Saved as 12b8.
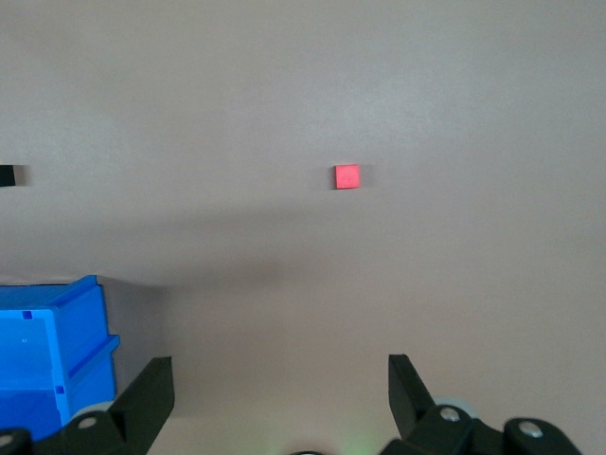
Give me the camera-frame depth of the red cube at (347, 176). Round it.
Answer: Approximately 57 centimetres
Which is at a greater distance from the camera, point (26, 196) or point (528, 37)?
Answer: Point (26, 196)
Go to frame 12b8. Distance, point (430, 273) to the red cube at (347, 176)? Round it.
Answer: Approximately 22 centimetres
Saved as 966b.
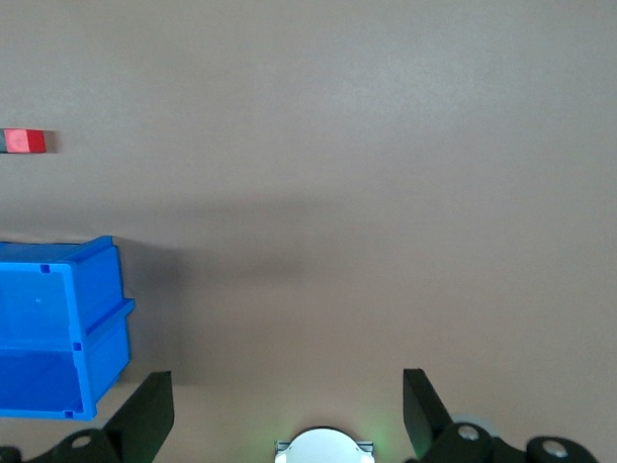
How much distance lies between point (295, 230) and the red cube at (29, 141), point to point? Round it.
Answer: Approximately 43 centimetres
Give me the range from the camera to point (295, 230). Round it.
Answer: Approximately 64 centimetres
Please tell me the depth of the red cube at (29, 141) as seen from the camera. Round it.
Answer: Approximately 60 centimetres
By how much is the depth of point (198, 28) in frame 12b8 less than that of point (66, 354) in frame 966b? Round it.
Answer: 16 centimetres
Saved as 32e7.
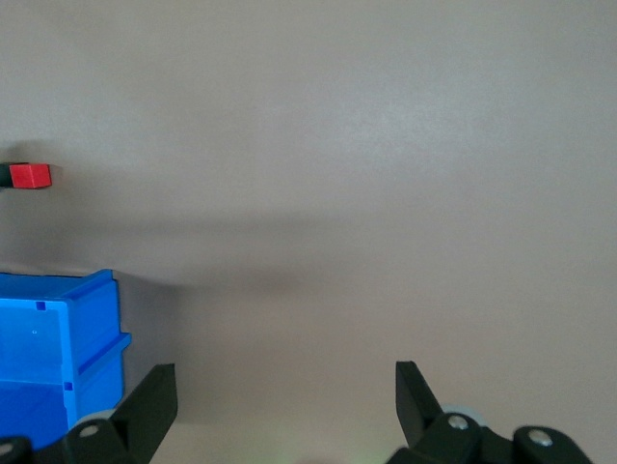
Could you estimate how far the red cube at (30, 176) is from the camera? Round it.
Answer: Approximately 57 centimetres
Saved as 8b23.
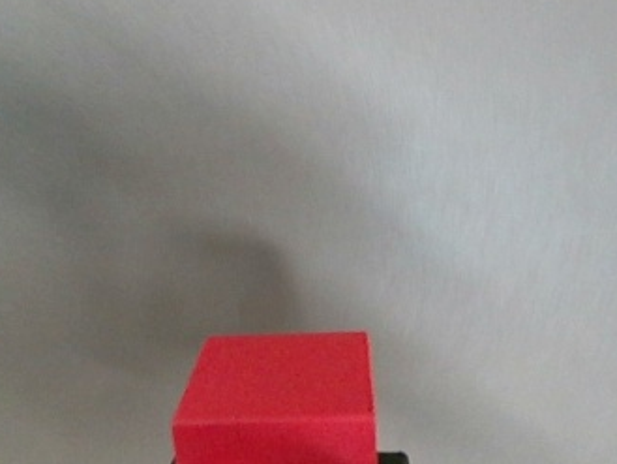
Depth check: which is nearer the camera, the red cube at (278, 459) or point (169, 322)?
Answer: The red cube at (278, 459)
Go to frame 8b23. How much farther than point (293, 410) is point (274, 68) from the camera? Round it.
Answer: Approximately 9 centimetres
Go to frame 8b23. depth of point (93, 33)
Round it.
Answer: Approximately 22 centimetres
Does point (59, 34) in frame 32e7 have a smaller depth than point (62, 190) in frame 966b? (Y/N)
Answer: Y
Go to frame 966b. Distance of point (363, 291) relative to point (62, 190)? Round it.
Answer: Approximately 54 centimetres
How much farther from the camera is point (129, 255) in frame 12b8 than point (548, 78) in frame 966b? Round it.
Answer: 9 centimetres
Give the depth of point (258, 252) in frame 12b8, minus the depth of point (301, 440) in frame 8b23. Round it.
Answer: 50 centimetres
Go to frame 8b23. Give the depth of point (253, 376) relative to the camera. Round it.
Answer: Approximately 15 centimetres
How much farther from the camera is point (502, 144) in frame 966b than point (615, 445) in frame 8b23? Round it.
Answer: 35 centimetres
